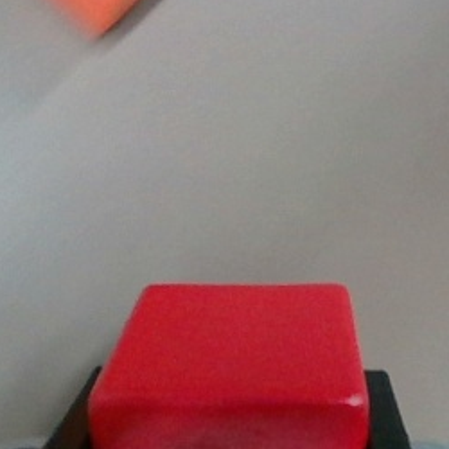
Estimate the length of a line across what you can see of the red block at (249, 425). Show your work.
Real span: about 4.9 cm
Edge pixels: (90, 425), (367, 425)
Span in the image = 367 - 90 = 277 px
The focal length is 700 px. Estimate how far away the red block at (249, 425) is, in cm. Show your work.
Distance = focal length * real span / span in the image = 700 * 4.9 / 277 = 12.4 cm
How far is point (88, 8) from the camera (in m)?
0.28
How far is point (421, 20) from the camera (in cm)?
37.2
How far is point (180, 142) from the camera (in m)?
0.30
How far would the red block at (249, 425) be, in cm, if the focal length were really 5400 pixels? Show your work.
Distance = focal length * real span / span in the image = 5400 * 4.9 / 277 = 95.5 cm
